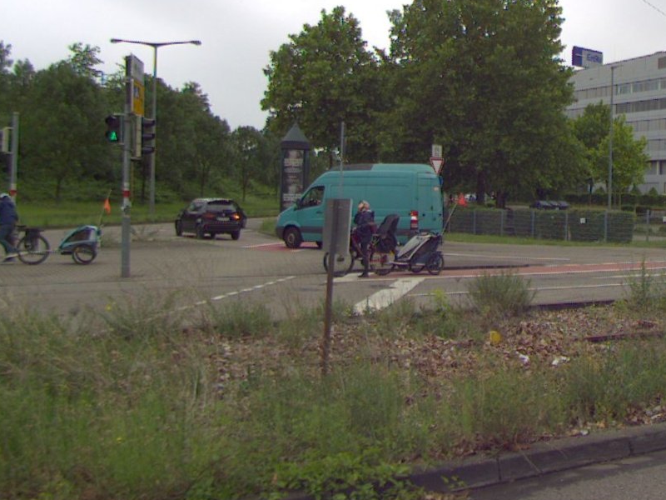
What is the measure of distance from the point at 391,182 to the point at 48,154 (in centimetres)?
6110

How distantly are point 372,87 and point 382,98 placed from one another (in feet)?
2.98

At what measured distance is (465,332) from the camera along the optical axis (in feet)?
27.6

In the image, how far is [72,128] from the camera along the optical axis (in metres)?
66.5

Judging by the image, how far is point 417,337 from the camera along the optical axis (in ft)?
28.5

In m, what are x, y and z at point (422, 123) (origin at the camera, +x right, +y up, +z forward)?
(5.08, 6.78, 45.41)

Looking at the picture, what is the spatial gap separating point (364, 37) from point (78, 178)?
3727cm

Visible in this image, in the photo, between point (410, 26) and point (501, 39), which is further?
point (410, 26)

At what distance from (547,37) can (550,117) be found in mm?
4504

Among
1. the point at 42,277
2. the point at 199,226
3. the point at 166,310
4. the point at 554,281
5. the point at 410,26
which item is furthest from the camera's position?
the point at 410,26

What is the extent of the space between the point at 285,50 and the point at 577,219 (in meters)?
22.7

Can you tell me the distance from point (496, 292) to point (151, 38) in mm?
42477

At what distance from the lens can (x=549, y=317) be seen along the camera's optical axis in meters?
10.5

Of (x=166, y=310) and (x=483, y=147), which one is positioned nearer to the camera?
(x=166, y=310)

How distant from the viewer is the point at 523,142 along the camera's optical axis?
43.8 m

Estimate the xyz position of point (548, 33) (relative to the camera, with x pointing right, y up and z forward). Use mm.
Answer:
(13946, 13449, 51169)

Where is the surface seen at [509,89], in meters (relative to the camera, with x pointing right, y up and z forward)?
(9.86, 8.56, 44.46)

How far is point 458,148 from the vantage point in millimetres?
48514

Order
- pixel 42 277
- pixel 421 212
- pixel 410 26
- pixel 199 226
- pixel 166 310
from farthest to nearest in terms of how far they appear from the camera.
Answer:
pixel 410 26 → pixel 199 226 → pixel 421 212 → pixel 42 277 → pixel 166 310

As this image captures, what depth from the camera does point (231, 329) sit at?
866 centimetres

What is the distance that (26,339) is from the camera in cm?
712

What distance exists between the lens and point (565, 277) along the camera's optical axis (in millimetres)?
16067

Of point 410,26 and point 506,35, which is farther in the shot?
point 410,26
